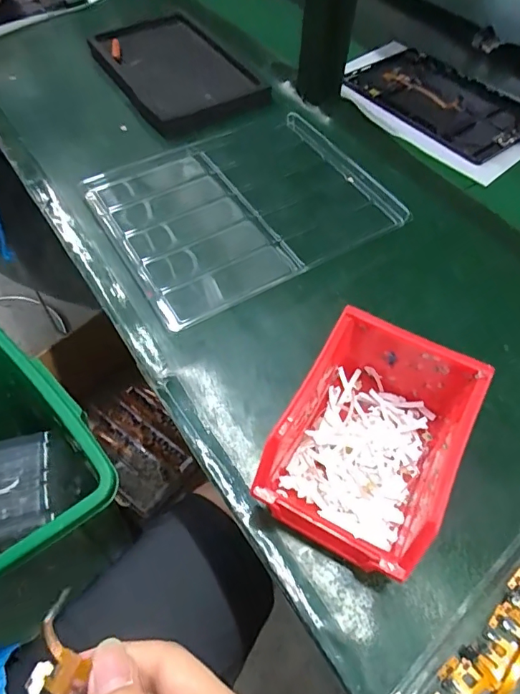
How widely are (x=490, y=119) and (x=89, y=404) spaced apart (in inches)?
33.55

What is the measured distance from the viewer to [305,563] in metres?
0.309

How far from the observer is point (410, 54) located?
2.379 ft

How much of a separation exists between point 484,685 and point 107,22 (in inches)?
40.41

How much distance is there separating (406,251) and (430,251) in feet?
0.082

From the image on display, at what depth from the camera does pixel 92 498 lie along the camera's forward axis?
0.470 meters

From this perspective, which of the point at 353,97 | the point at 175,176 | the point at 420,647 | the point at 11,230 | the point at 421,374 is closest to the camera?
the point at 420,647

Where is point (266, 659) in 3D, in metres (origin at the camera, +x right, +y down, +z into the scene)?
(0.013, 0.570, 0.868)

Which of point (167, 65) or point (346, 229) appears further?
point (167, 65)

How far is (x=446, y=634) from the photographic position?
0.286 metres

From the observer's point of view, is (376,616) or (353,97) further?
(353,97)

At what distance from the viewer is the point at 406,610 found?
29.4cm

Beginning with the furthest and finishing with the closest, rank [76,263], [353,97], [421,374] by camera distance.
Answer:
[353,97] → [76,263] → [421,374]

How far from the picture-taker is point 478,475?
13.40 inches

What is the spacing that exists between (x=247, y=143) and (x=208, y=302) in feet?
0.841

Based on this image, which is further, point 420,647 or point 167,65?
point 167,65

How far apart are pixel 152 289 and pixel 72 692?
0.312 metres

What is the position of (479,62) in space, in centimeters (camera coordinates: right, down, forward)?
(35.0, -45.3, 74.6)

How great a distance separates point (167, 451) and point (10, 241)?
49.3 cm

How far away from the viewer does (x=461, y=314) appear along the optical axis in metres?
0.430

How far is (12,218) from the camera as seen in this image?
0.865 metres

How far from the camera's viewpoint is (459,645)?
0.282 metres

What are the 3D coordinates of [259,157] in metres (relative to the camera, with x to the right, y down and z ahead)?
(0.000, -0.224, 0.554)
